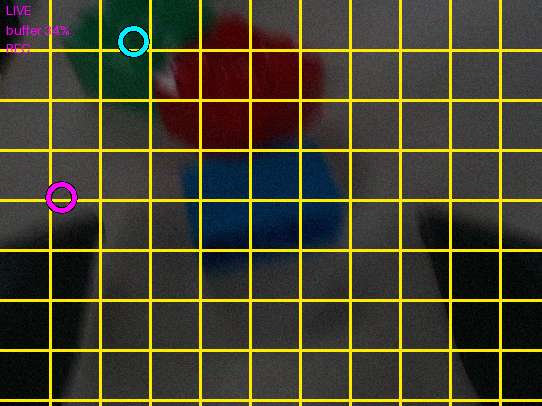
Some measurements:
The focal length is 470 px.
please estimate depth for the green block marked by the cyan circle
Approximately 119 millimeters.

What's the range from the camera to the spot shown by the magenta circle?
Its depth is about 117 millimeters.

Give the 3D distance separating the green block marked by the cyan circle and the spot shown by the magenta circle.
Approximately 45 millimeters.

